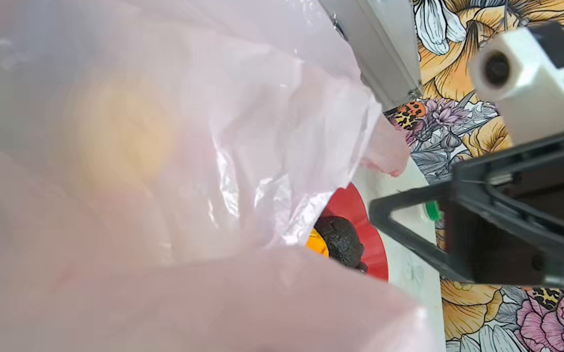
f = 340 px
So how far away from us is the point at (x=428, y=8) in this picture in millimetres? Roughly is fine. approximately 607 mm
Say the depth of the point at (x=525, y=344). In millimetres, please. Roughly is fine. approximately 712 mm
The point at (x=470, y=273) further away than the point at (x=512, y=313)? no
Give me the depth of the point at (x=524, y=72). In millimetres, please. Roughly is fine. approximately 192 mm
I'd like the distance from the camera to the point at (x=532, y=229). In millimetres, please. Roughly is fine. approximately 148 mm
